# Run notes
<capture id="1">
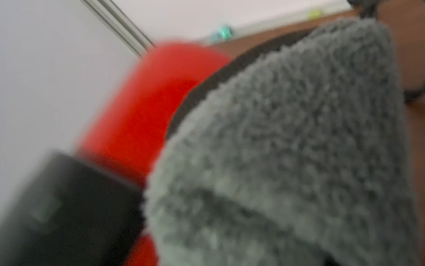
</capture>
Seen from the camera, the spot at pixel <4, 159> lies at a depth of 52.8cm.
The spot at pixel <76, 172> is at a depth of 10.6cm.
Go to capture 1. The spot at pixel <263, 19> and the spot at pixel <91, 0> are 34.0cm apart.
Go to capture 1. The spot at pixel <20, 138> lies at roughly 54.2cm from the camera.
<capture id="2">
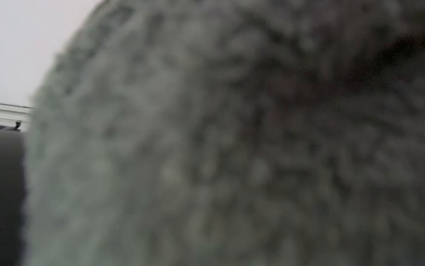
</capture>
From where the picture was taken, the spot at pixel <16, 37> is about 61.9cm away.
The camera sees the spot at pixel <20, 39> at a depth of 62.1cm.
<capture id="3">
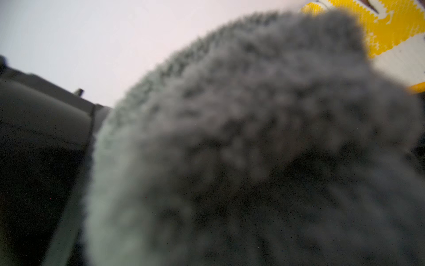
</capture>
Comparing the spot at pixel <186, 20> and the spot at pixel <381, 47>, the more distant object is the spot at pixel <186, 20>.
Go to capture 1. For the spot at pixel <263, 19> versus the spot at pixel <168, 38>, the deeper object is the spot at pixel <168, 38>.
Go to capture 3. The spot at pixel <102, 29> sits 36.4cm from the camera.
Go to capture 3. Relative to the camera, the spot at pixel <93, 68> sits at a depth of 41.5cm.
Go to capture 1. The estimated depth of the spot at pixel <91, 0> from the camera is 60.5cm.
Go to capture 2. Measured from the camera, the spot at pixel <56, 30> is 60.2cm away.
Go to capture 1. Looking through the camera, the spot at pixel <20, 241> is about 9.8cm away.
